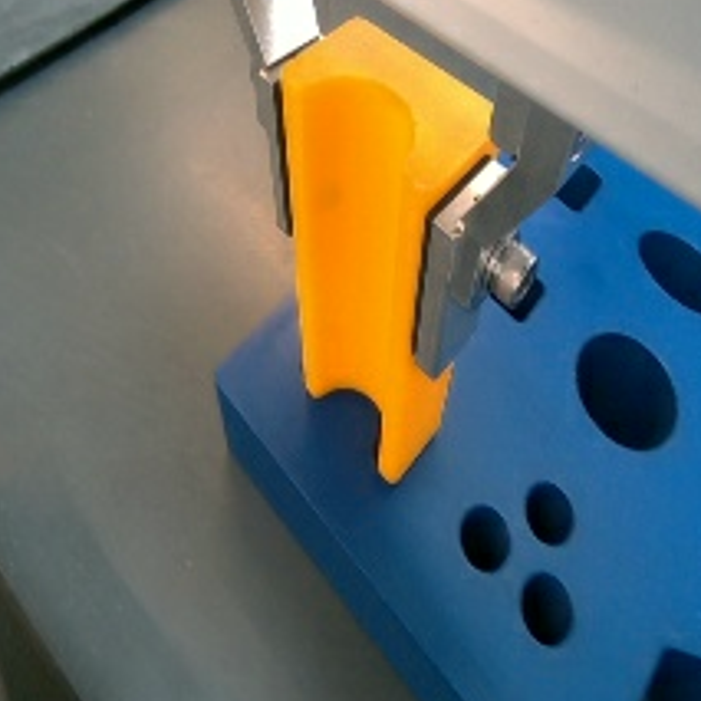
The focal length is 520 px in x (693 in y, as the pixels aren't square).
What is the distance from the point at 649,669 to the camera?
167 mm

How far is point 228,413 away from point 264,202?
0.133 m

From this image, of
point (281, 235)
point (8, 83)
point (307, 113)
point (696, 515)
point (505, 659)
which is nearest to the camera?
point (307, 113)

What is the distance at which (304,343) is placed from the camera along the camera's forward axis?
0.185m

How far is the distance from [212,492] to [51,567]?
2.77 inches

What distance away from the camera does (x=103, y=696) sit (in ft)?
0.643

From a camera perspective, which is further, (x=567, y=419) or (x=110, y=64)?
(x=110, y=64)

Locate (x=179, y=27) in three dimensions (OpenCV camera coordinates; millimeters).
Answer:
(-125, -177, 377)

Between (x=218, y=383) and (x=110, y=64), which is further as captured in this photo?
(x=110, y=64)

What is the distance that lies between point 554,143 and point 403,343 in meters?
0.058

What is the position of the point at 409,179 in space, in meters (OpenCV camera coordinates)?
(0.013, -0.028, 0.114)

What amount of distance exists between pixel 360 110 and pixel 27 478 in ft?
0.653

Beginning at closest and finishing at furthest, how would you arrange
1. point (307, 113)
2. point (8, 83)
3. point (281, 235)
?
point (307, 113), point (281, 235), point (8, 83)

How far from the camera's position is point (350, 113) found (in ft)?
0.444

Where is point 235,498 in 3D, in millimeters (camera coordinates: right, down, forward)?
(-53, 51, 233)

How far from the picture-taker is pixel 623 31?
0.065m

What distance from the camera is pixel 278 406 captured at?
19.8 centimetres

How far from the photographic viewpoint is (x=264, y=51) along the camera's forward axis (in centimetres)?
13.4

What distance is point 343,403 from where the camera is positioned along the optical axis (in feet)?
0.658

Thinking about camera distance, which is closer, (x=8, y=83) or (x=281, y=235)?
(x=281, y=235)

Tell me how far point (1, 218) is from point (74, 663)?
0.197 m

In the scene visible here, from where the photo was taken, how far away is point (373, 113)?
0.438 ft

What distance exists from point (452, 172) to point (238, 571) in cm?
16.2
